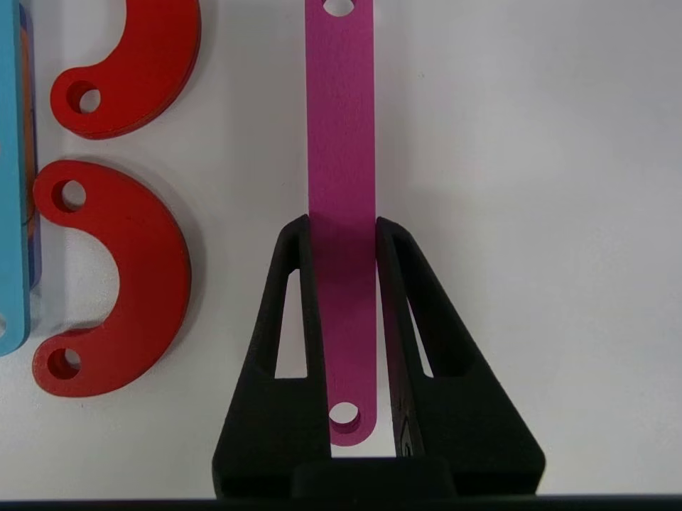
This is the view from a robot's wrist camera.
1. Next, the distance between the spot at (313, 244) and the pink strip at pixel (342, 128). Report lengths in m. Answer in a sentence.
I'd say 0.031 m.
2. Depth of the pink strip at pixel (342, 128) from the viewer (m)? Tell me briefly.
About 0.120 m.
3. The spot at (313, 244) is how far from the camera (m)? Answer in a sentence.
I'd say 0.123 m.
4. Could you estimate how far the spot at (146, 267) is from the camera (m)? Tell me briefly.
About 0.133 m.
